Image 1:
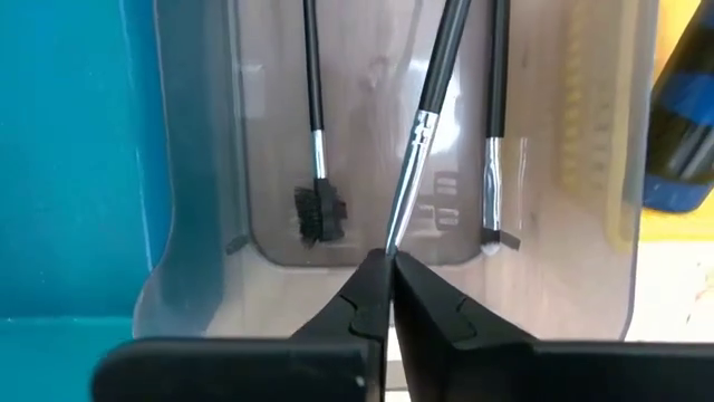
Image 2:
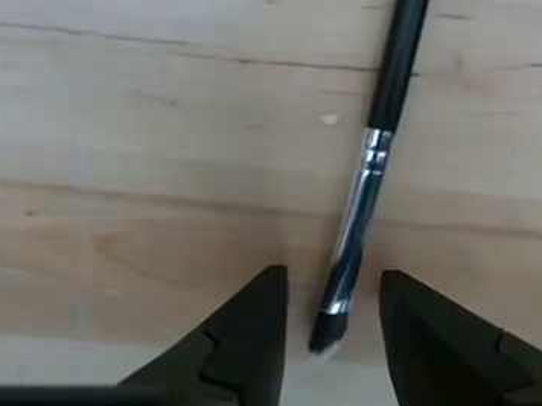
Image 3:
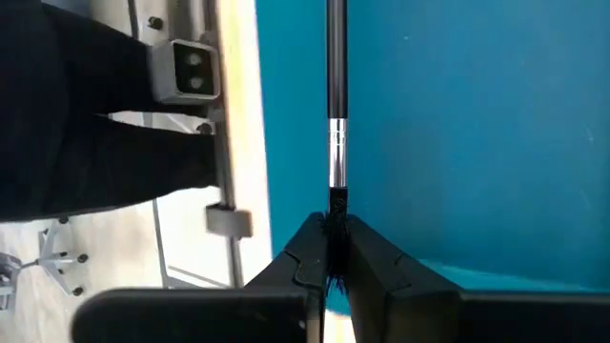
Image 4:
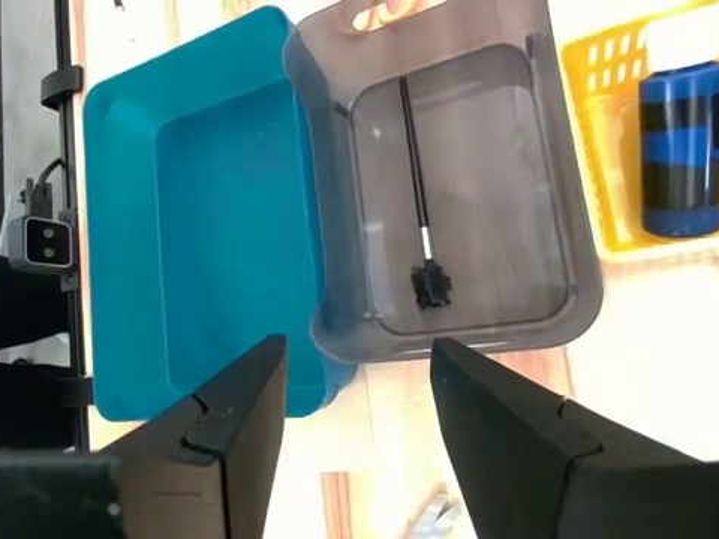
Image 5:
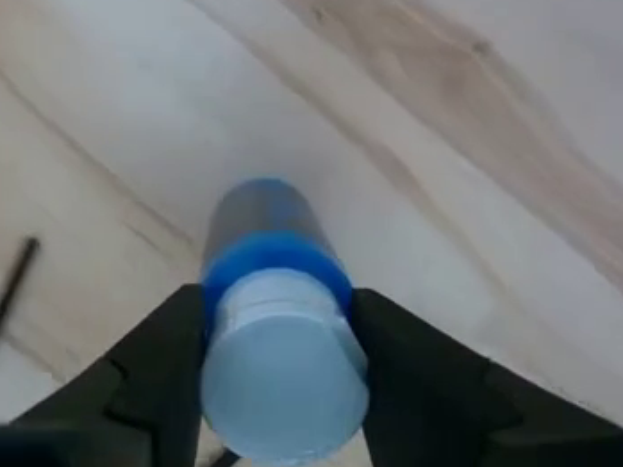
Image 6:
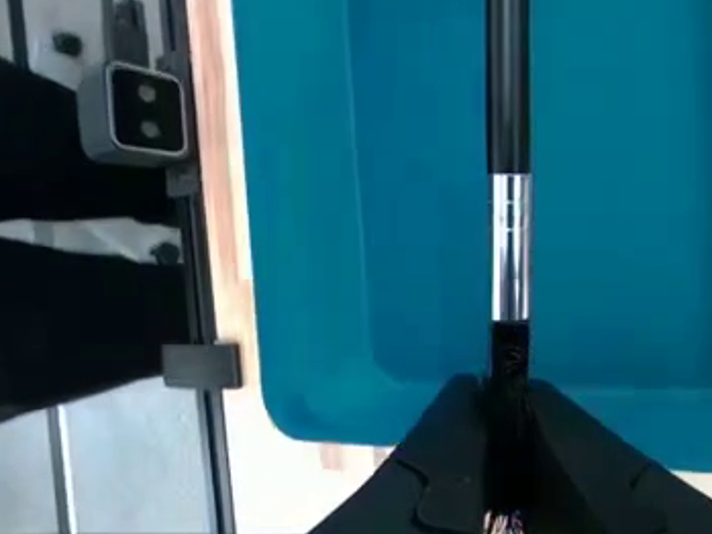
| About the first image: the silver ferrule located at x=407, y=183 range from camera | 10.0 cm |
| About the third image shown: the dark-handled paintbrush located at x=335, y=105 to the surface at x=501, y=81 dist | 12.7 cm |
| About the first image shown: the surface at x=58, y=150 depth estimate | 17.8 cm |
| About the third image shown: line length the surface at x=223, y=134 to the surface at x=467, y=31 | 20.8 cm |
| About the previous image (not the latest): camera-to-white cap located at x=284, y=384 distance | 8.9 cm |
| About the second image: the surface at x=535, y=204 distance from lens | 10.5 cm |
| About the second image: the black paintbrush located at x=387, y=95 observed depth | 9.5 cm |
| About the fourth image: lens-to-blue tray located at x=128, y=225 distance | 39.0 cm |
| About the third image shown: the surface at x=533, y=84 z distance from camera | 16.0 cm |
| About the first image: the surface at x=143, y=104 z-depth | 17.4 cm |
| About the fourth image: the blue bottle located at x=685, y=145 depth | 23.2 cm |
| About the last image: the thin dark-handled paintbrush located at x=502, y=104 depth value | 9.0 cm |
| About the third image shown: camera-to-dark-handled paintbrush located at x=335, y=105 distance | 9.2 cm |
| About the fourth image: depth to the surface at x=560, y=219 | 29.2 cm |
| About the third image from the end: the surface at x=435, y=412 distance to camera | 31.1 cm |
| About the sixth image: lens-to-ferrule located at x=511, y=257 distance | 9.2 cm |
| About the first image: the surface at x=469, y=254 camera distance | 17.8 cm |
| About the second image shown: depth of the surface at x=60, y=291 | 10.9 cm |
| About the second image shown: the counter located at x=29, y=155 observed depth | 10.1 cm |
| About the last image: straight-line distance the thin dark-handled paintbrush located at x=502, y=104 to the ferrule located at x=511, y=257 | 2.1 cm |
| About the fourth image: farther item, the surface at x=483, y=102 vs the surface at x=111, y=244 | The surface at x=111, y=244 |
